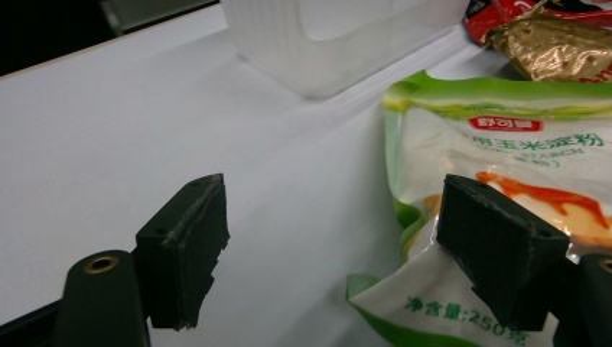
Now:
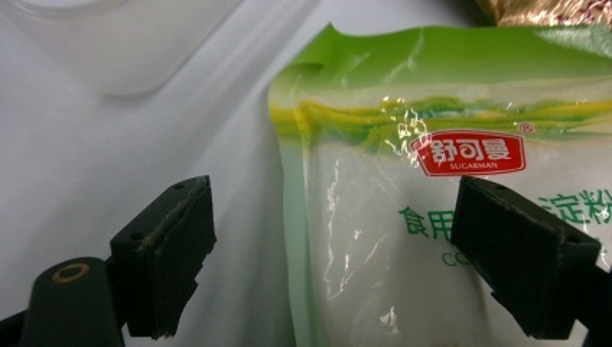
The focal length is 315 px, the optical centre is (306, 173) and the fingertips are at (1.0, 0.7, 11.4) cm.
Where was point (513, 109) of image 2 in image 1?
[539, 110]
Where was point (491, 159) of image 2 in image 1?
[518, 127]
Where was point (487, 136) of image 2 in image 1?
[518, 119]
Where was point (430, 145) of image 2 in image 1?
[478, 119]
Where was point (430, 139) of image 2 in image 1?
[478, 117]
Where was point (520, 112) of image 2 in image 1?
[544, 111]
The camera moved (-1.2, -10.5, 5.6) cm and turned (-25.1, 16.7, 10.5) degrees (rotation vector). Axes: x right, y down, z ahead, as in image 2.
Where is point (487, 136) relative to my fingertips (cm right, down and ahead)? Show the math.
Match in image 1: (518, 119)
Lens distortion: small
Without the rotation = (518, 119) rotated by (25.1, -16.7, -10.5) degrees = (405, -60)
Shift in y = -60 - 136 = -196 px
Pixels from centre = -60 - 173 = -233 px
Depth = (focal length * move down - pixels from centre * move ahead) / shift = (315 * (-10.5) - (-233) * 5.6) / (-196) = (-3307.5 - (-1304.8)) / (-196) = -2002.7 / (-196) = 10.2 cm
Right of the camera = (x - centre x) * depth / focal length = (487 - 306) * 10.2 / 315 = 5.9 cm
Down from the camera = (y - centre y) * depth / focal length = (136 - 173) * 10.2 / 315 = -1.2 cm
From the fingertips = (right, down, depth) - fingertips = (5.9, -1.2, 10.2) - (1.0, 0.7, 11.4) = (4.9, -1.9, -1.2) cm
If I closed now, would that point be between the fingertips? no
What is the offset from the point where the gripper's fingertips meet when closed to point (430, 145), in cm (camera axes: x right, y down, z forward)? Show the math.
Match in image 1: (478, 119)
Lens distortion: small
Without the rotation = (478, 119) rotated by (25.1, -16.7, -10.5) degrees = (368, -57)
Shift in y = -57 - 145 = -202 px
Pixels from centre = -57 - 173 = -230 px
Depth = (focal length * move down - pixels from centre * move ahead) / shift = (315 * (-10.5) - (-230) * 5.6) / (-202) = (-3307.5 - (-1288)) / (-202) = -2019.5 / (-202) = 10.0 cm
Right of the camera = (x - centre x) * depth / focal length = (430 - 306) * 10.0 / 315 = 3.9 cm
Down from the camera = (y - centre y) * depth / focal length = (145 - 173) * 10.0 / 315 = -0.9 cm
From the fingertips = (right, down, depth) - fingertips = (3.9, -0.9, 10.0) - (1.0, 0.7, 11.4) = (2.9, -1.6, -1.4) cm
If I closed now, would that point be between the fingertips? no
